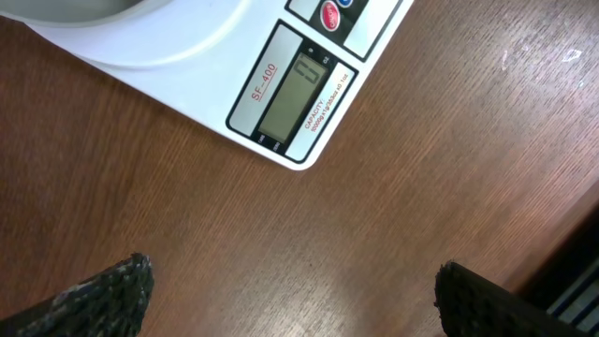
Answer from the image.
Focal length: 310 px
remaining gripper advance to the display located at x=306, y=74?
11.4 cm
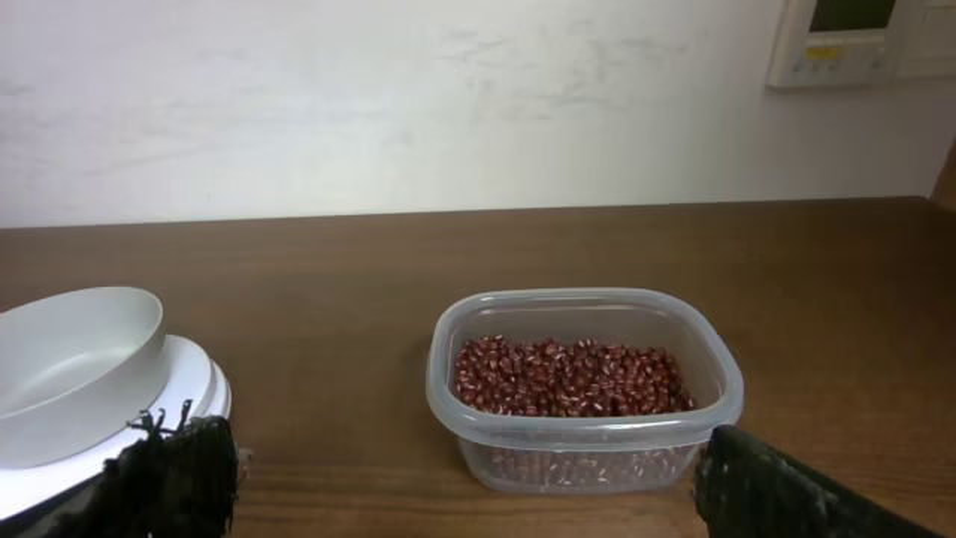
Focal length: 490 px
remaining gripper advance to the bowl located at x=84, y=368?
18.8 cm
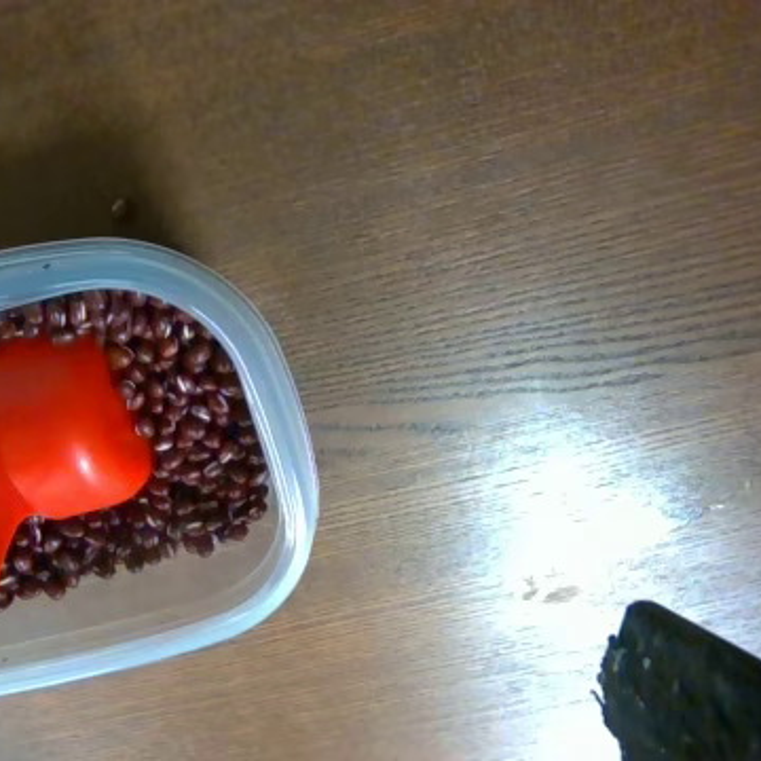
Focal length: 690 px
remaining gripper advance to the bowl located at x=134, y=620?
8.4 cm
